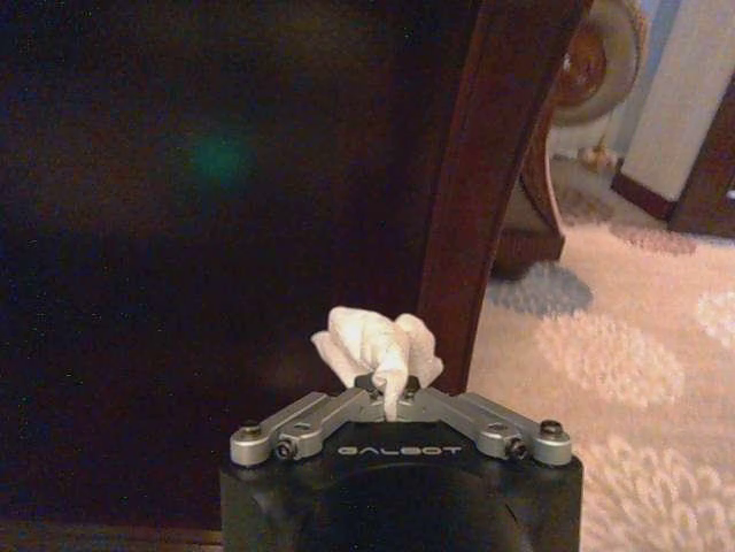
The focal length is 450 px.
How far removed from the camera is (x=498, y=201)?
400 millimetres

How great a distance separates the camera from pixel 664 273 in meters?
1.432

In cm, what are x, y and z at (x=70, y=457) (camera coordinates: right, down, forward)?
(-34.6, 21.2, 52.8)

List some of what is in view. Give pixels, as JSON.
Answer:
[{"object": "crumpled white paper wad", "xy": [379, 345]}]

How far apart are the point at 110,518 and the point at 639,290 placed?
1.398 meters

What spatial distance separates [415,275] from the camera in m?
0.444

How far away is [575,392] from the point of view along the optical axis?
941 mm

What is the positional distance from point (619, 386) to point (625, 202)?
4.391 ft

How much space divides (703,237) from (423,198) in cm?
181.4

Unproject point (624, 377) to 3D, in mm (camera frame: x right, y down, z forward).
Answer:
(583, 221, 992)

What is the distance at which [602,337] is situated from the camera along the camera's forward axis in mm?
1114

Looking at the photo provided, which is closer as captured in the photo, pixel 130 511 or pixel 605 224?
pixel 130 511

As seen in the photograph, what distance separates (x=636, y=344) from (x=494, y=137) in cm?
97.6

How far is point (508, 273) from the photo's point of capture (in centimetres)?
134.9

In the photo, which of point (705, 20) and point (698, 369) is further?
point (705, 20)

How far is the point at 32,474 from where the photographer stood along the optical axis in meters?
0.539

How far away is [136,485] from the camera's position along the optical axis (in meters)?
0.545

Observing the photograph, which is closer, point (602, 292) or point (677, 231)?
point (602, 292)
